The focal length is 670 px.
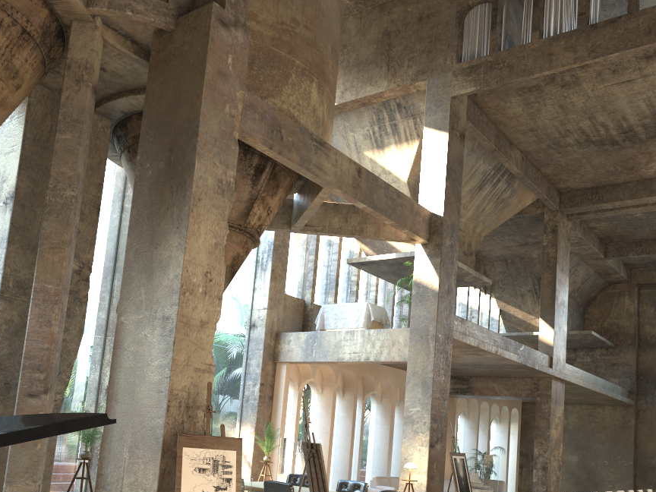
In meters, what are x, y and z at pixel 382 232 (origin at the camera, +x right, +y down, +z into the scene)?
(1.10, -0.26, 13.67)

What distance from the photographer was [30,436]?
26.3 inches

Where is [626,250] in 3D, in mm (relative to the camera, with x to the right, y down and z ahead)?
(10587, 148, 23712)

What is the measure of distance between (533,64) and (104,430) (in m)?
10.4

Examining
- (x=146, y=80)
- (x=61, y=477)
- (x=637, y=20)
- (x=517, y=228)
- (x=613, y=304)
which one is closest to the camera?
(x=146, y=80)

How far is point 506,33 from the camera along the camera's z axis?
18.1 meters

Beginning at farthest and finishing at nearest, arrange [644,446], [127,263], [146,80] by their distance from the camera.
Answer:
[644,446] > [146,80] > [127,263]

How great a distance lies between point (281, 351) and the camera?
51.9 feet

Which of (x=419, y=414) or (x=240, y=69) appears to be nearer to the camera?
(x=240, y=69)

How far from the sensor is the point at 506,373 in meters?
18.6

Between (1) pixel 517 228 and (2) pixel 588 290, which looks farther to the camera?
(2) pixel 588 290

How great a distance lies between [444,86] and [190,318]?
920 cm

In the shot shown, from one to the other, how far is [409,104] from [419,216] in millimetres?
3415

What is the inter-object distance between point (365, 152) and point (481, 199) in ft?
12.7

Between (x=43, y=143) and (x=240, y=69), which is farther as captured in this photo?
(x=43, y=143)

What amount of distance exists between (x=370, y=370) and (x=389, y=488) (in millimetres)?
3569

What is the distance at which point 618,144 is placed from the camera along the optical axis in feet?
55.6

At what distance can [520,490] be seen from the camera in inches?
1061

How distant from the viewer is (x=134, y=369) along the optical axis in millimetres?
7415

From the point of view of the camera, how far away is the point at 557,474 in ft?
60.3

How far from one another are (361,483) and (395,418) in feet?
29.5

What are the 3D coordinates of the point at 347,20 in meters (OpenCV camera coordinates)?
(0.47, -5.29, 16.89)

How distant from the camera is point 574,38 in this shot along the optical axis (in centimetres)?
1304
